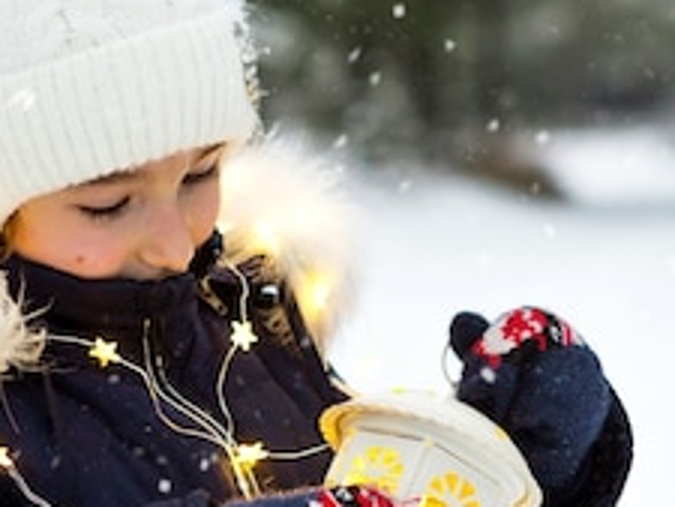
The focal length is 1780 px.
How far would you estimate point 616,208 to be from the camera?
15.5 m

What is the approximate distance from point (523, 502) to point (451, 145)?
47.7 ft

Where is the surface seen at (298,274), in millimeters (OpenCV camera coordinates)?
(-42, 22, 1898)

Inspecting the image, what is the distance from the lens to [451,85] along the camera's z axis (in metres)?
17.1

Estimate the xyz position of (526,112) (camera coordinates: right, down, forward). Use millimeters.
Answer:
(2078, -1551, 19581)

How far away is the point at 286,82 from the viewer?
45.1 feet

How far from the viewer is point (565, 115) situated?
25.8 metres

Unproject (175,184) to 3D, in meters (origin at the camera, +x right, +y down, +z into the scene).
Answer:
(-0.15, -0.07, 1.69)

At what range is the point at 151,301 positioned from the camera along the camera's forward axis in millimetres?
1630

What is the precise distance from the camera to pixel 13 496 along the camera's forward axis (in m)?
1.49

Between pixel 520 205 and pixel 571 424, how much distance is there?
13.0 m

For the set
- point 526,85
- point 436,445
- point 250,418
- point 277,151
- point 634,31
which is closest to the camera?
point 436,445

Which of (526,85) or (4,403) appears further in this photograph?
(526,85)

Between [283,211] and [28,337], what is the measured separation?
1.53 feet

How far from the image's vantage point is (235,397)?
1.70 metres

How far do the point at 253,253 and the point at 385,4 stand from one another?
11968 millimetres

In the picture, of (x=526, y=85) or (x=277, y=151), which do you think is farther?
(x=526, y=85)

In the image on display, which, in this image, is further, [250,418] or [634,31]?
[634,31]

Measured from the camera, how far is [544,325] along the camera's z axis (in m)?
1.59

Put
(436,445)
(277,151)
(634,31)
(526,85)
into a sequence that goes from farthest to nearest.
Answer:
(634,31), (526,85), (277,151), (436,445)

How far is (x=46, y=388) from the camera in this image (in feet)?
5.18

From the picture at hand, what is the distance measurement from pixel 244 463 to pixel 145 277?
19 centimetres

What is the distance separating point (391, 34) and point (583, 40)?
15.5 m
